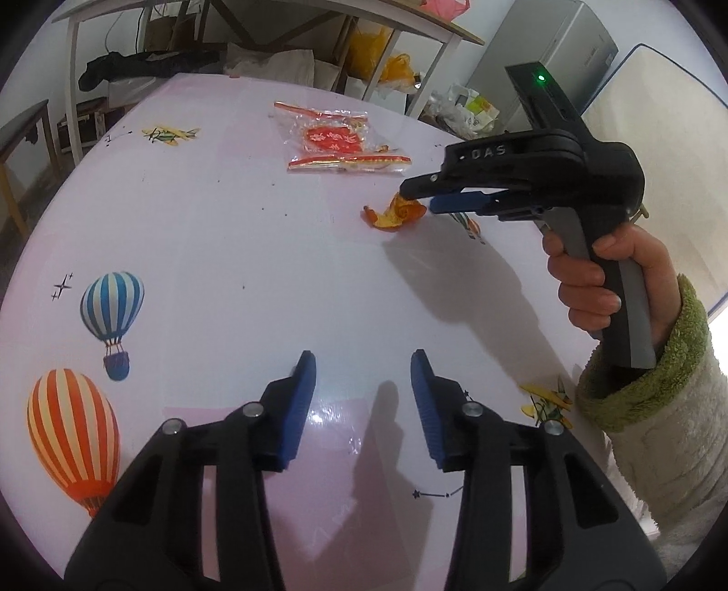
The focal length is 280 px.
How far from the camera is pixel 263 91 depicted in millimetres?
329

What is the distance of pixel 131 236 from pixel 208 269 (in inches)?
2.53

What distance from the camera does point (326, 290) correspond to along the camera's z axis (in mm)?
158

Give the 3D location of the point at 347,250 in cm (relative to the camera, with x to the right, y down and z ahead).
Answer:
(-1.2, -2.5, 18.3)

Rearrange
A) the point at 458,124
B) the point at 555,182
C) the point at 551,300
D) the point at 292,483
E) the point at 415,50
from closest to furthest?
the point at 292,483
the point at 555,182
the point at 551,300
the point at 458,124
the point at 415,50

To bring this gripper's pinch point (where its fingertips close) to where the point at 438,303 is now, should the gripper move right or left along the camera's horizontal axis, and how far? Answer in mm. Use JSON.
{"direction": "right", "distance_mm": 49}

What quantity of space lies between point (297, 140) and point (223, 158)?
0.086 metres

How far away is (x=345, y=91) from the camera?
1.222m

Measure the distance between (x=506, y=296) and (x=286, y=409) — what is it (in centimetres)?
20.6

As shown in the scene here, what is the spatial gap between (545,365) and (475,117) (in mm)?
1813

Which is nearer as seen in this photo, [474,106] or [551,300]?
[551,300]

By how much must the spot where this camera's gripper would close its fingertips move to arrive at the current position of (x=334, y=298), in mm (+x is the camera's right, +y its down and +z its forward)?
(-17, -29, 26)

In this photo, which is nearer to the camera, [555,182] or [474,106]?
[555,182]

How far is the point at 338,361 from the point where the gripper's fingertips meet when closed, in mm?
14

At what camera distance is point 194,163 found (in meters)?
0.183

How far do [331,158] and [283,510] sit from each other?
26.3 cm

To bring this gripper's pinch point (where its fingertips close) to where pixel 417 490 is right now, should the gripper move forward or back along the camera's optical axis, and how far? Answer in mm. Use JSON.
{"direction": "back", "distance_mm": 25}

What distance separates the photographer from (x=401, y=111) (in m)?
1.366

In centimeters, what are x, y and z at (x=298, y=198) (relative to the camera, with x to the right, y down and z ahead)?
(-5.0, -6.7, 19.7)

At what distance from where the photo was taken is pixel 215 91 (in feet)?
0.958

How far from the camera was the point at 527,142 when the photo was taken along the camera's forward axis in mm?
113

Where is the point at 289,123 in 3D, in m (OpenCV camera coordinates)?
(-0.088, -0.192, 0.275)

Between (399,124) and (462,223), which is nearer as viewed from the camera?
(462,223)

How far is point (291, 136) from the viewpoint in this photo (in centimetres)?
25.7

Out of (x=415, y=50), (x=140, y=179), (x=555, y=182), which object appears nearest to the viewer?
(x=555, y=182)

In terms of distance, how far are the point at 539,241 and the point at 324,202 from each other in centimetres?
30.5

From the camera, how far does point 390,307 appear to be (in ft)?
0.548
